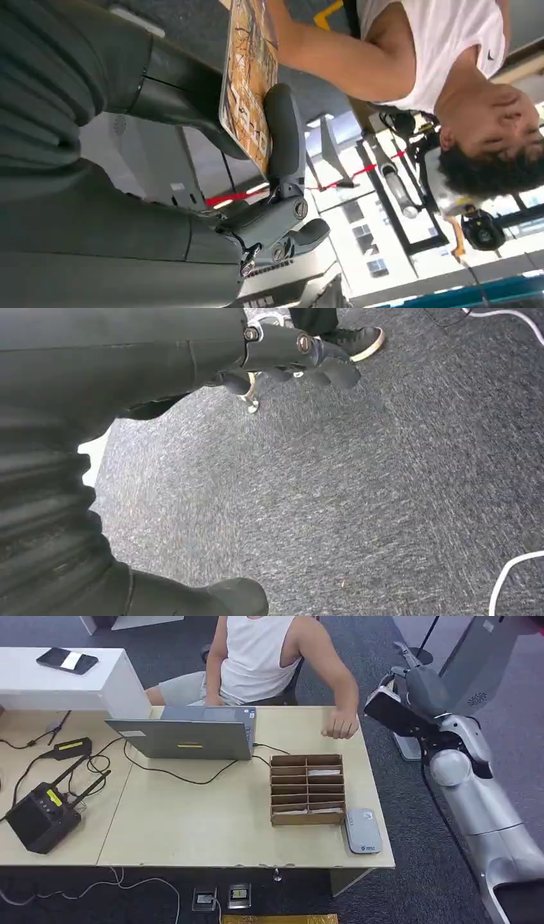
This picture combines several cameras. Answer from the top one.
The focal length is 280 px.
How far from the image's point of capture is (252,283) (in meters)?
5.64

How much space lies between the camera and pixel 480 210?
149.5cm

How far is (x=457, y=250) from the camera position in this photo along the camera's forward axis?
148.2 cm

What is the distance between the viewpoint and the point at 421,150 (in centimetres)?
165.2
